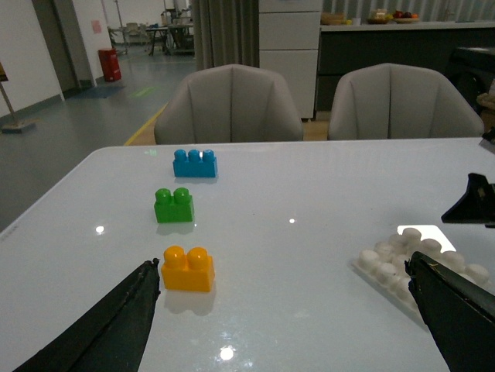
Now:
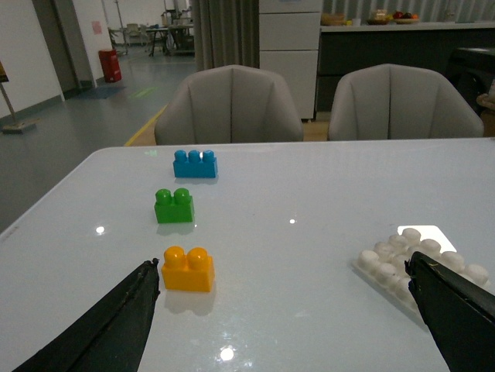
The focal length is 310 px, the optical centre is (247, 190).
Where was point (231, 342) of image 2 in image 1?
[231, 342]
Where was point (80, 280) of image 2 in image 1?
[79, 279]
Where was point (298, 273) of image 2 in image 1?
[298, 273]
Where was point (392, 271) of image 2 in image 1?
[393, 271]
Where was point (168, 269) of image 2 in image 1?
[168, 269]
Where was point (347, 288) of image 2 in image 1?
[347, 288]
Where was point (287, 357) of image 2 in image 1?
[287, 357]
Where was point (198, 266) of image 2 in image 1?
[198, 266]
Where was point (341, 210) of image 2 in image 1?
[341, 209]
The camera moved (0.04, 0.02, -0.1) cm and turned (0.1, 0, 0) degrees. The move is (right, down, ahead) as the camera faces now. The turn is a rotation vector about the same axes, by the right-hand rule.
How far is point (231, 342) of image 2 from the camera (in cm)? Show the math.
In image 1: (231, 342)
Lens distortion: small
Corrected for the turn = (231, 342) rotated by (-0.1, 0, 0) degrees = (231, 343)
Parallax in y = 343 - 342 = 1 px, too small to triangulate
Depth ≈ 35.4 cm
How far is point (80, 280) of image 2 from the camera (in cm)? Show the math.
In image 1: (79, 279)
Lens distortion: small
Corrected for the turn = (79, 279) rotated by (-0.1, 0, 0) degrees = (79, 280)
Parallax in x = 79 - 80 = -1 px, too small to triangulate
Depth ≈ 45.0 cm
